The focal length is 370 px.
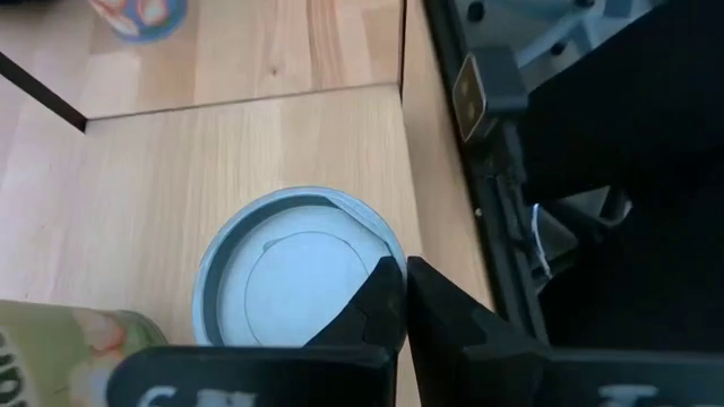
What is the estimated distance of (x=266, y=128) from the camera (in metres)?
0.217

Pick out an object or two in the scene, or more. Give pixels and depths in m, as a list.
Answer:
- pale-blue-topped can [295,271]: 0.117 m

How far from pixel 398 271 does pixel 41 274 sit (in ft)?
0.883

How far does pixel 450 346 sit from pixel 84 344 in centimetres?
13.7

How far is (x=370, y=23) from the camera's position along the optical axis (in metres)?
0.301

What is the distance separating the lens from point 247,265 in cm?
11.7

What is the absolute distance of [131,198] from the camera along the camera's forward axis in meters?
0.207

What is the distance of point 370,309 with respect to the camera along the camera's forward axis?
71 mm

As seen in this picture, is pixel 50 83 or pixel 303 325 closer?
pixel 303 325

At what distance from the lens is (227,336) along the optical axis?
0.365ft

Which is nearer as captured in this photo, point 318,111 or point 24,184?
point 318,111

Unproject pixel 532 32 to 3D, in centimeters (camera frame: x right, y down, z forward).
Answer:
(57.7, -60.6, 125.4)

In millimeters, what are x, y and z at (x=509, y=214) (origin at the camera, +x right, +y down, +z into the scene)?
(92, 4, 234)

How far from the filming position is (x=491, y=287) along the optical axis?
22.8cm

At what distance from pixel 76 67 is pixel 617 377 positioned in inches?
15.76

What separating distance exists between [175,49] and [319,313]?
0.290 metres

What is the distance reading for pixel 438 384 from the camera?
7.1 cm

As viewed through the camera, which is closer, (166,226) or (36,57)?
(166,226)
